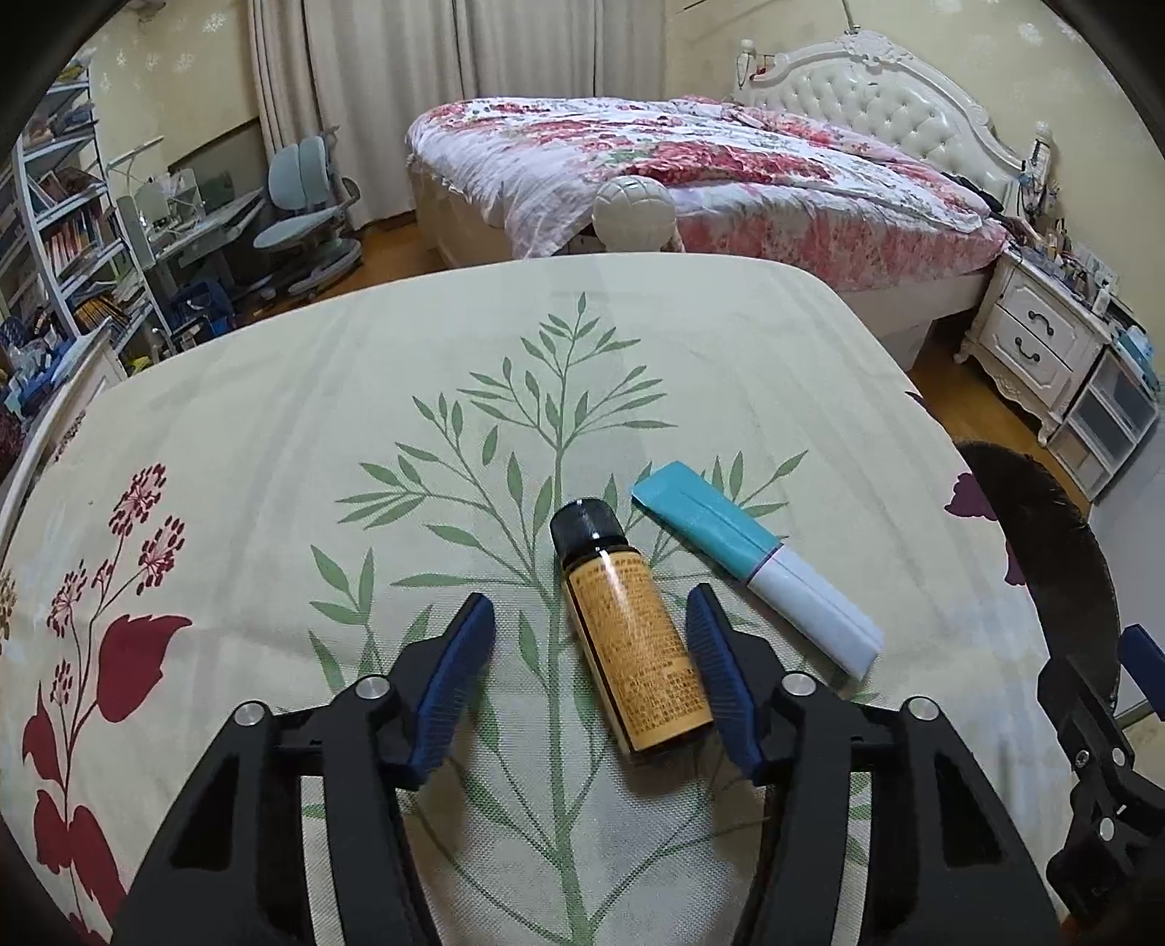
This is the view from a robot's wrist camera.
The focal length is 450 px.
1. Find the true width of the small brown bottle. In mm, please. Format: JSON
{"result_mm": 23}
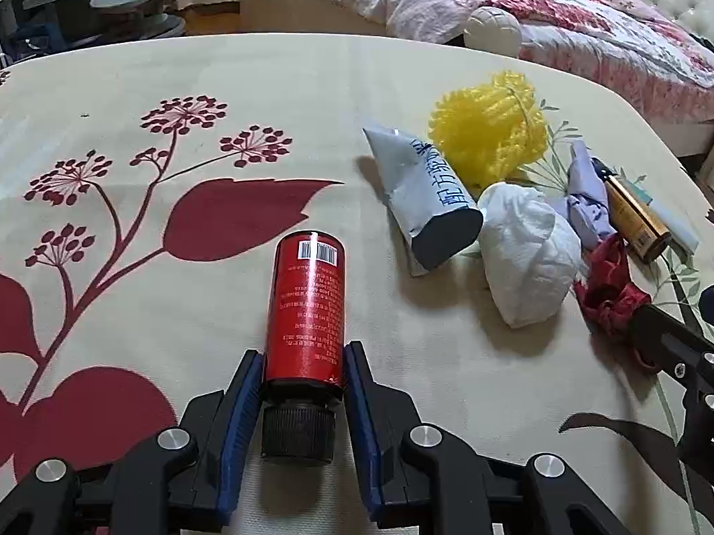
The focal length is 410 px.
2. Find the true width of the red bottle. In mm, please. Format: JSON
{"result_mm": 21}
